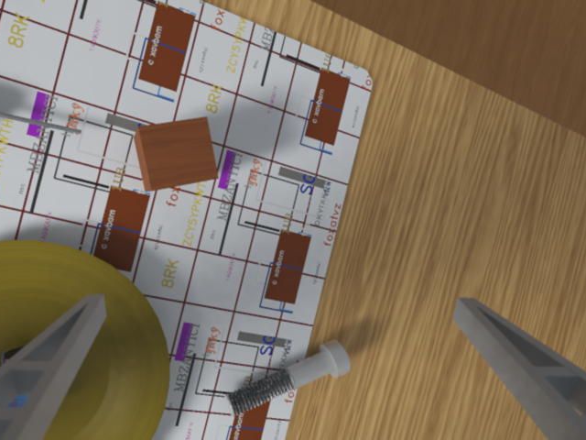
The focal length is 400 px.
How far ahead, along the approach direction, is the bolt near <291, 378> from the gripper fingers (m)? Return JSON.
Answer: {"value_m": 0.184}
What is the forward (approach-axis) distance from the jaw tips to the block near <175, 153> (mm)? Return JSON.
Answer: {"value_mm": 181}
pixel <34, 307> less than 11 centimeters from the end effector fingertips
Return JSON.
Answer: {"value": false}
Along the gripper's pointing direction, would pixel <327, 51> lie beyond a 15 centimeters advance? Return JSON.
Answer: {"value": true}
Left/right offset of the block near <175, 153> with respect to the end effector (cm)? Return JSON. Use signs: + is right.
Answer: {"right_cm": -5.6}
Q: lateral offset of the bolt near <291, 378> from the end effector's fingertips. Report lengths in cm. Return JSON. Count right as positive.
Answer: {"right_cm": 3.4}
